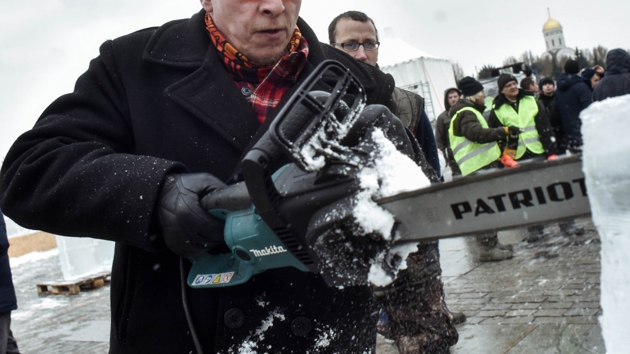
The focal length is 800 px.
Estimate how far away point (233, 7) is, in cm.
143.2
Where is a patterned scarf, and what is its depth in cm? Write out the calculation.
Position in the image: (260, 75)
Edges: (208, 33), (293, 85)
Span in pixels = sqrt((293 - 208)^2 + (85 - 33)^2) = 100 px
Physical span: about 18.5 cm
Depth = focal length * physical span / span in pixels = 800 * 18.5 / 100 = 148.0 cm
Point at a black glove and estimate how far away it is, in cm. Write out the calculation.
Position in the image: (189, 214)
Edges: (184, 174), (192, 257)
Span in pixels = sqrt((192 - 184)^2 + (257 - 174)^2) = 83 px
Physical span: about 12.8 cm
Depth = focal length * physical span / span in pixels = 800 * 12.8 / 83 = 123.4 cm
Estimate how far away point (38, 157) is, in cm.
127.9
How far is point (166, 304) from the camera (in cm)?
137.2
